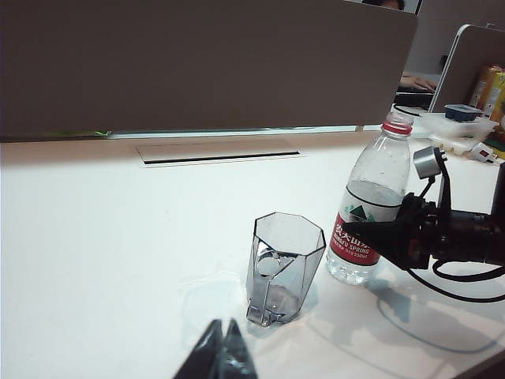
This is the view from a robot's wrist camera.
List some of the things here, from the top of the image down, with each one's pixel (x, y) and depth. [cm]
1. gray desk partition: [473, 47]; 117.8 cm
2. gray desk partition: [67, 66]; 70.6 cm
3. yellow package: [479, 97]; 125.4 cm
4. clear plastic container: [478, 129]; 108.5 cm
5. transparent plastic cup: [287, 250]; 42.0 cm

